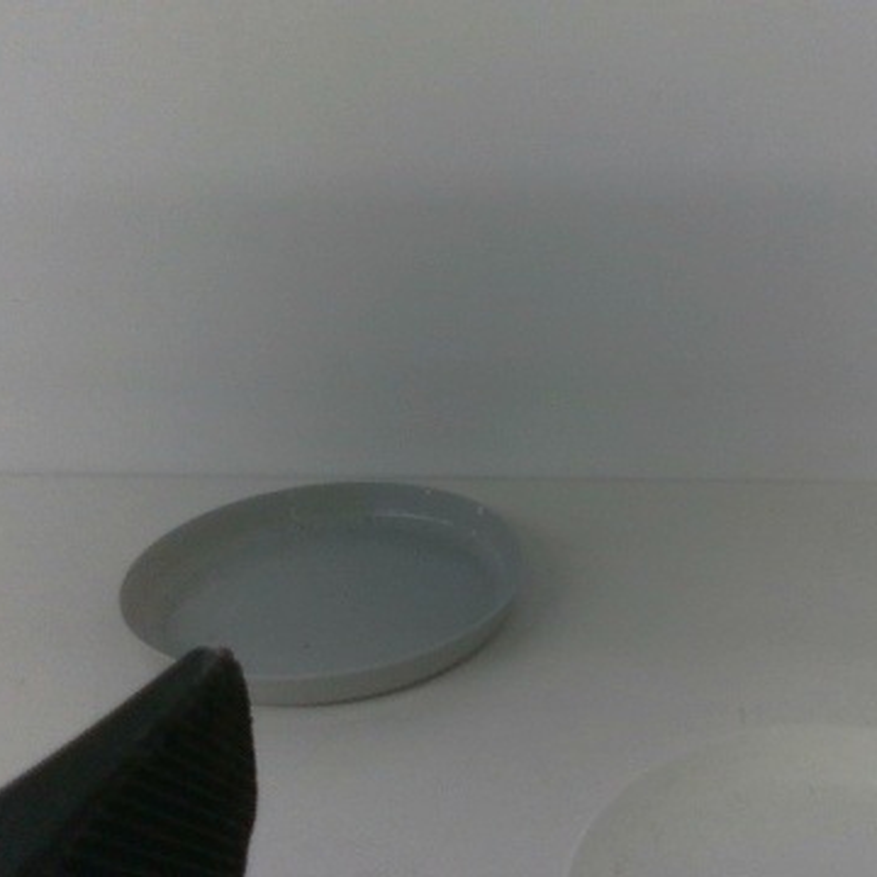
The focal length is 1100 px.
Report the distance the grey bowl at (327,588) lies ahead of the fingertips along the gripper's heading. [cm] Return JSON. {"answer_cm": 38.8}
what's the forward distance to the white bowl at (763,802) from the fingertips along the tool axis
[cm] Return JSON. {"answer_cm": 22.8}
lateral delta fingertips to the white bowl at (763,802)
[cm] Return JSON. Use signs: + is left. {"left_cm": -7.8}
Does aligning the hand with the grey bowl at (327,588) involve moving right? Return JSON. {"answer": false}
